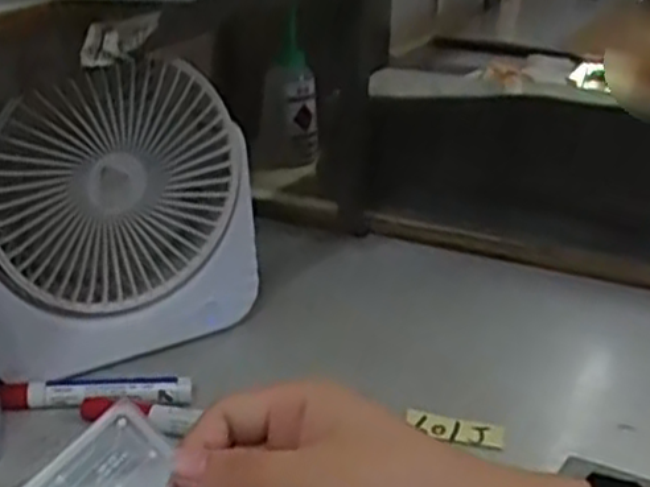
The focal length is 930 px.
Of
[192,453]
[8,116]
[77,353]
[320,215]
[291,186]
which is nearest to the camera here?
[192,453]

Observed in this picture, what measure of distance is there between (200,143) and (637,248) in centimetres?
38.3

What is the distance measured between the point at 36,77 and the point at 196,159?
19.7cm

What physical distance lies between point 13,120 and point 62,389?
16.4cm

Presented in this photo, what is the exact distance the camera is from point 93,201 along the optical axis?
0.564 meters

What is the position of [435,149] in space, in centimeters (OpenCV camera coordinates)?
(12.5, -10.6, 106.4)

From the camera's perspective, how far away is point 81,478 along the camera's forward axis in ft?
1.174

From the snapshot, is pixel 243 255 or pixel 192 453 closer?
pixel 192 453

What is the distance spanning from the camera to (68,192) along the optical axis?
56.5 cm

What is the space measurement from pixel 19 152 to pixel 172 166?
10.2 centimetres

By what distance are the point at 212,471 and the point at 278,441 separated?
0.036 metres

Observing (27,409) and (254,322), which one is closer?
(27,409)

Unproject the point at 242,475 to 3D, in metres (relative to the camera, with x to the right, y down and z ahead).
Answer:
(-0.032, 0.090, 0.358)

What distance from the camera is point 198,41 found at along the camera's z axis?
993 mm

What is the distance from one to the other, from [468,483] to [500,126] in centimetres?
62.4

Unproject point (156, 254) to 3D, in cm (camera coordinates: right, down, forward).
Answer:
(-10.9, 0.7, 59.5)

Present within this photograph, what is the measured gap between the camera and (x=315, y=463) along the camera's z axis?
356 mm

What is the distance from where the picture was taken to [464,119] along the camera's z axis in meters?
0.953

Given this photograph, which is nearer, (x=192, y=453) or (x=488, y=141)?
(x=192, y=453)

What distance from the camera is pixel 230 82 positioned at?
3.330 feet

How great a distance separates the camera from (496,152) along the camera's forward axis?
0.988 m

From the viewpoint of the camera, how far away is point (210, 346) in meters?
0.633

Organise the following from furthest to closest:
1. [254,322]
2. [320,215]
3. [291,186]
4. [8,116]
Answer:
[291,186] > [320,215] > [254,322] > [8,116]
